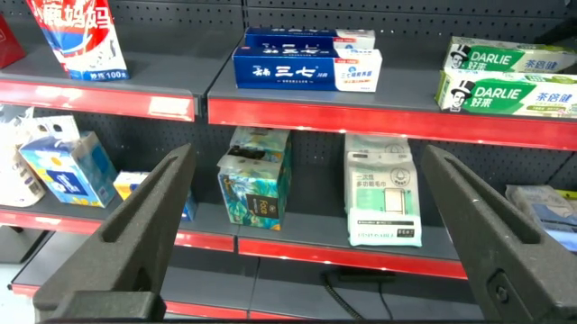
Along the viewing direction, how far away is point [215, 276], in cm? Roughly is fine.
About 101 cm.
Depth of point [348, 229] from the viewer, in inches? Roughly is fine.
About 29 in.
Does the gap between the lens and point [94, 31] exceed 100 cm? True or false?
False.
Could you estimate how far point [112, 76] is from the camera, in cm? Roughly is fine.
About 49 cm.
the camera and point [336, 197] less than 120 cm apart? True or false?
True.
